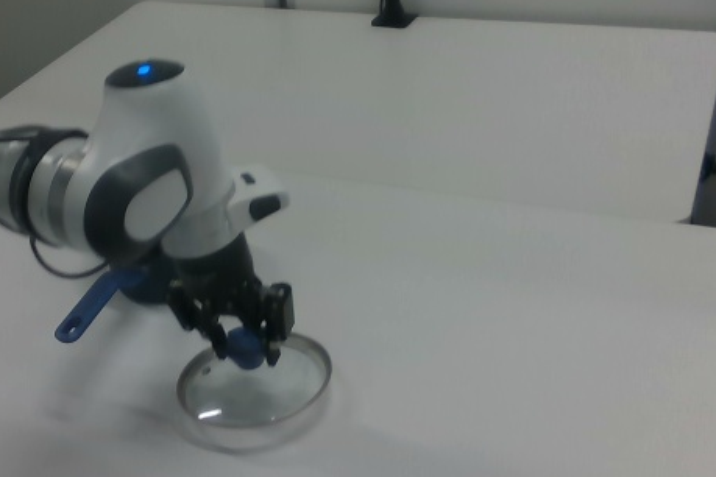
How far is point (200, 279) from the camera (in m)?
0.907
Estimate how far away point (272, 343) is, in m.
0.976
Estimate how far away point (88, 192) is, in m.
0.755
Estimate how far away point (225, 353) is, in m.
1.026
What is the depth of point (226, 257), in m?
0.897
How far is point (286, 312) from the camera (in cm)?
94.3
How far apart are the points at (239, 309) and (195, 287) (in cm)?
5.5
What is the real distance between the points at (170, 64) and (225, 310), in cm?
27.5
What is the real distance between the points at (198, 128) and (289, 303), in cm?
22.2
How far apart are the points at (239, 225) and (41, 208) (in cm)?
18.9
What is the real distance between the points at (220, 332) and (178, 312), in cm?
5.4
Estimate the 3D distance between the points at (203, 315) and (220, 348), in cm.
6.1
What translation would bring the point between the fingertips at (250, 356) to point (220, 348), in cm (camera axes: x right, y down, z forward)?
-3.2, -0.8, -0.1
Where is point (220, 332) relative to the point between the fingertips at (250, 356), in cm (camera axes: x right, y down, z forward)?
-3.2, -2.5, -0.2
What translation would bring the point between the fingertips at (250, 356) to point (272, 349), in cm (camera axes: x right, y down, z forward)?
2.3, -1.1, -3.3
